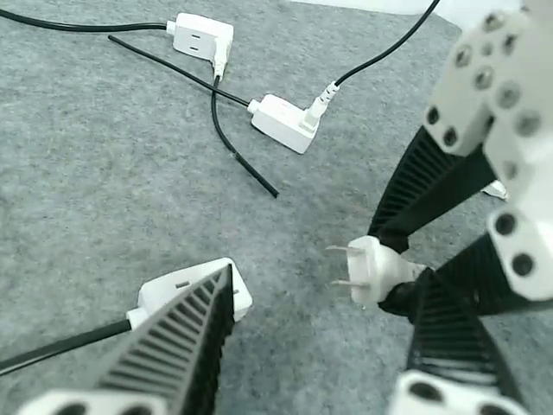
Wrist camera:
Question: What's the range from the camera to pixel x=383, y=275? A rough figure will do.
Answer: The range from the camera to pixel x=383, y=275 is 15 centimetres.

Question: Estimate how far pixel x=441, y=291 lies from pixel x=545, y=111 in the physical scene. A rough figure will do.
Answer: The estimated distance from pixel x=441, y=291 to pixel x=545, y=111 is 5 centimetres.

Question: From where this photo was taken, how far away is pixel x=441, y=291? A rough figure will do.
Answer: Seen from the camera, pixel x=441, y=291 lies at a depth of 11 centimetres.

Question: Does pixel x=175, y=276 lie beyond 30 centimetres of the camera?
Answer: no

